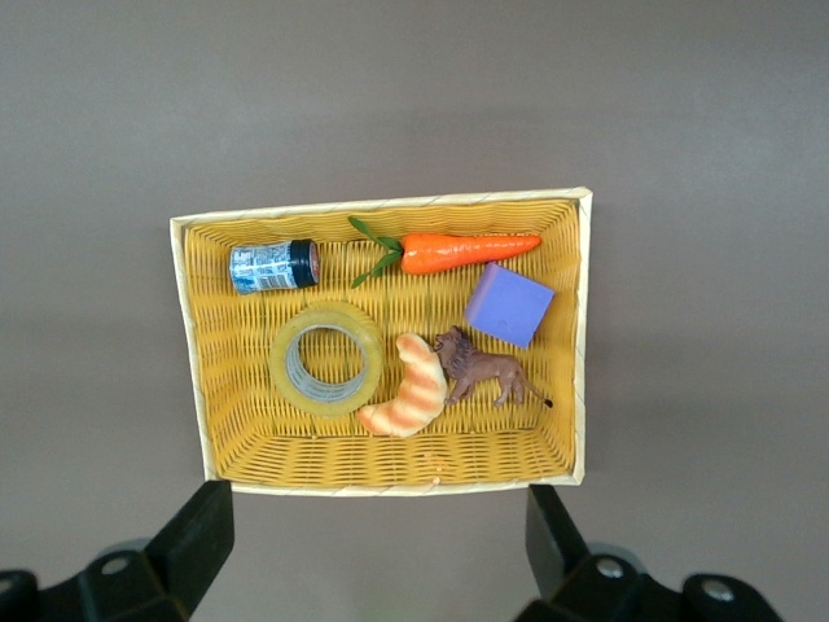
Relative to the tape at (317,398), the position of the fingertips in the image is lower.
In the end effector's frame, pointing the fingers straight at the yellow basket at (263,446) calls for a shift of 16 cm to the left and 13 cm down.
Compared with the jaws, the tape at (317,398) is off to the left.
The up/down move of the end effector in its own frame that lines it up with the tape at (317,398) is 7 cm down.
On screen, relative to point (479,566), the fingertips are higher.
